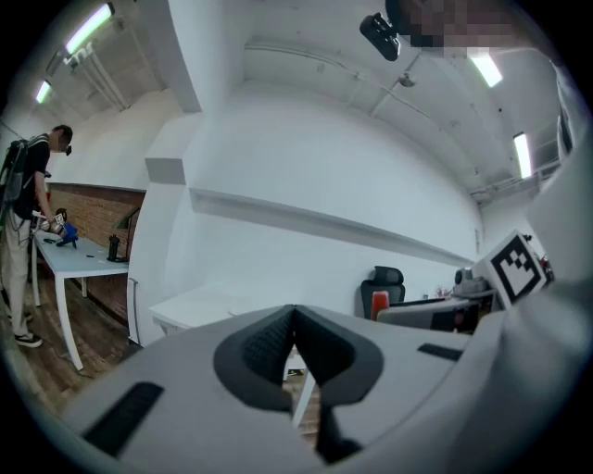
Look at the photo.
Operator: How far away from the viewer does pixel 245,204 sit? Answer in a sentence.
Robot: Pixel 245,204 sits 109.3 cm from the camera.
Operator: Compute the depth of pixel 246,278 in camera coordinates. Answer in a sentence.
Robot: Relative to the camera, pixel 246,278 sits at a depth of 102.7 cm.
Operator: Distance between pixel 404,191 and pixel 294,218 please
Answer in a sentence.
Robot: The direct distance between pixel 404,191 and pixel 294,218 works out to 124.2 cm.
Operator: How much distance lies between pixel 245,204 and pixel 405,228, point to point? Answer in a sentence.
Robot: Measured point to point, pixel 245,204 and pixel 405,228 are 152.1 cm apart.
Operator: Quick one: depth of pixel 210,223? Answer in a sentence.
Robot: Pixel 210,223 sits 102.2 cm from the camera.
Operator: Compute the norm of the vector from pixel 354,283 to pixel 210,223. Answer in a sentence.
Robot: The actual distance between pixel 354,283 and pixel 210,223 is close to 134.0 cm.
